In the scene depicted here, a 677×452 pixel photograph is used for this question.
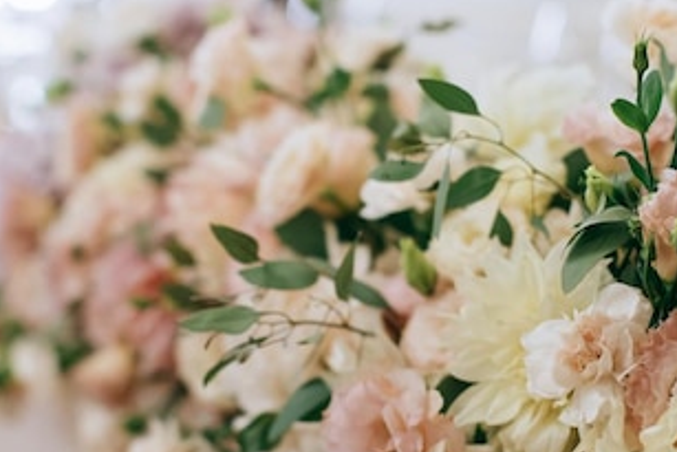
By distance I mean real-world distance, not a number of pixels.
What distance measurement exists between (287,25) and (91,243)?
0.26 metres

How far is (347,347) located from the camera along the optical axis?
995 mm

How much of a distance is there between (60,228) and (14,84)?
128 centimetres

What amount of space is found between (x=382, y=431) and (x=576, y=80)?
0.26 meters

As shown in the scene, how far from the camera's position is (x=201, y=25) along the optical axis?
1779mm

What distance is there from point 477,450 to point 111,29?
108 centimetres

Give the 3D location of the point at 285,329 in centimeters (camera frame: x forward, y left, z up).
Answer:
(102, 3, -6)

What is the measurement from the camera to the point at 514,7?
15.7 feet

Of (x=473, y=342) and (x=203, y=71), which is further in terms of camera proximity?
(x=203, y=71)

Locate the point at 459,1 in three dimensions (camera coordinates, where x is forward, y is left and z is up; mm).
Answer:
(5051, -350, 650)

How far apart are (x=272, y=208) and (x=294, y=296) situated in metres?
0.08

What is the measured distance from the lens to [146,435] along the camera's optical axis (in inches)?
54.0

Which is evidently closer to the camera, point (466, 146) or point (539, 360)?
point (539, 360)

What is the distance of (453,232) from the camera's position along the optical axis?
963 mm

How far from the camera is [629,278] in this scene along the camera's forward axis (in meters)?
0.81

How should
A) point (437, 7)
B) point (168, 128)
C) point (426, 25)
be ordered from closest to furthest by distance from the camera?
point (426, 25)
point (168, 128)
point (437, 7)

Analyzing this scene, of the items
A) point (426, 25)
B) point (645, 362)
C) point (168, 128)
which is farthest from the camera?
point (168, 128)

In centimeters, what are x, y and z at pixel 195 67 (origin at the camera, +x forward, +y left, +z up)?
(136, 11, 12)

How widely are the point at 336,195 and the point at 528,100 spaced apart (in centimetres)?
17

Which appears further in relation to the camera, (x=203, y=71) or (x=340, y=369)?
(x=203, y=71)

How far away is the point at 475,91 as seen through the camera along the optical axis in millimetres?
1046

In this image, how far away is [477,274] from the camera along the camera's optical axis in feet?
3.11

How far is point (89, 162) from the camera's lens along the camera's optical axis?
5.52 ft
